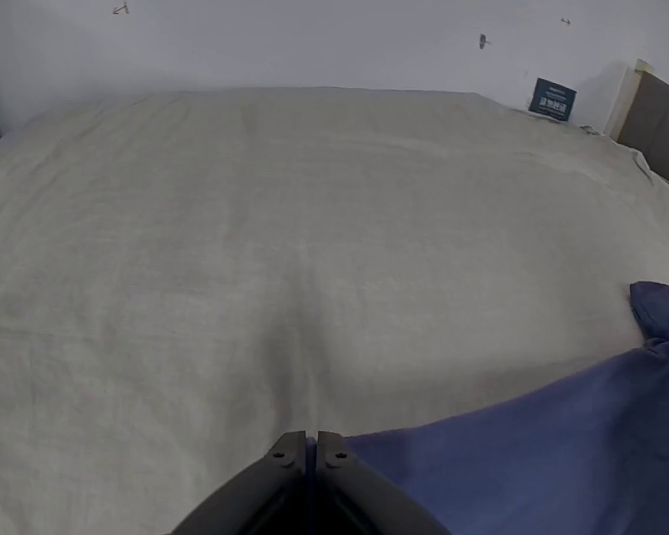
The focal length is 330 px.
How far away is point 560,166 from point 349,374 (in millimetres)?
612

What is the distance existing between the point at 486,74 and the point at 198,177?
87.2 cm

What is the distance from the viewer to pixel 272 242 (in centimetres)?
33.0

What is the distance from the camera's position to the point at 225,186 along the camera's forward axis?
1.297 feet

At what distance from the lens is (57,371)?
0.680ft

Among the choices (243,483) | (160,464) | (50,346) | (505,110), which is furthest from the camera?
(505,110)

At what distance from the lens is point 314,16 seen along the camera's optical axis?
691 mm

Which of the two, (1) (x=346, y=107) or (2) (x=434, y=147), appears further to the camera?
(1) (x=346, y=107)

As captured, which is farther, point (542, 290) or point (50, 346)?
point (542, 290)

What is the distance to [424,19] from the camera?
70.5 cm

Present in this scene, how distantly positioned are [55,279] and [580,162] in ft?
3.063

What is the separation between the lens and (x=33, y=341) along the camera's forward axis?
220 mm

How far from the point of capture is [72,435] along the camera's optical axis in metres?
0.177

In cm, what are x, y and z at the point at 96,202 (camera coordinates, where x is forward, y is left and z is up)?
(36.3, 31.4, 9.3)

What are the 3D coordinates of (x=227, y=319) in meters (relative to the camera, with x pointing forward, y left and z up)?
(0.264, 0.089, -0.042)

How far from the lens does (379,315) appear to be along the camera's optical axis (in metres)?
0.282

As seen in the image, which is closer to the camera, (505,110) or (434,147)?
(434,147)

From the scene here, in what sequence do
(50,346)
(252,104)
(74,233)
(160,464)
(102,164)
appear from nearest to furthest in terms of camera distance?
(160,464) < (50,346) < (74,233) < (102,164) < (252,104)

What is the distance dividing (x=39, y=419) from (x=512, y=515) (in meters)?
0.360

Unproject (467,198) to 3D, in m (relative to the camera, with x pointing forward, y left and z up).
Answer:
(0.426, -0.181, 0.094)

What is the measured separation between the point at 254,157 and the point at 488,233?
0.332 m

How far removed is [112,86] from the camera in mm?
730

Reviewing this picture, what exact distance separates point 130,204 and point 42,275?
0.141 metres
